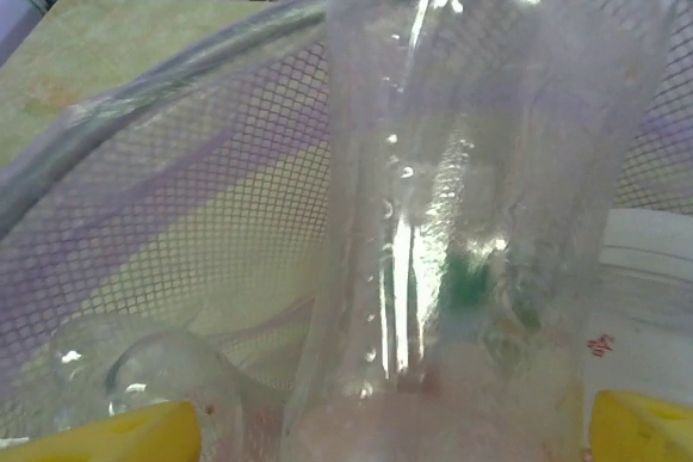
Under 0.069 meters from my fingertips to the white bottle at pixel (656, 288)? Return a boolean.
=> False
